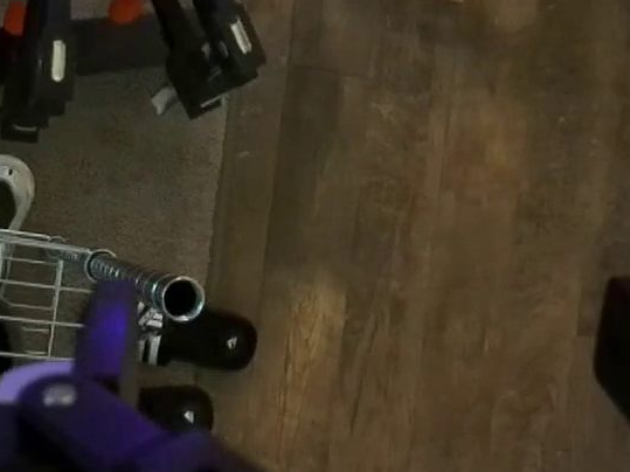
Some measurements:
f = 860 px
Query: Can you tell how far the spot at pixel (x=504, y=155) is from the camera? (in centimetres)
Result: 139.3 centimetres.
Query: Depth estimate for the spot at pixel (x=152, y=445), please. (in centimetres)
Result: 9.6 centimetres.
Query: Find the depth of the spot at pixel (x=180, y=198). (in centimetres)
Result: 119.9 centimetres.
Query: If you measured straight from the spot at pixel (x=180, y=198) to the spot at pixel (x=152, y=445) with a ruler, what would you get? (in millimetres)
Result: 1119 millimetres.
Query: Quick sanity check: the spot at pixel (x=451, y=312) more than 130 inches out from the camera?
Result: No.
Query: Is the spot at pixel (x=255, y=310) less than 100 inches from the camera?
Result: Yes.
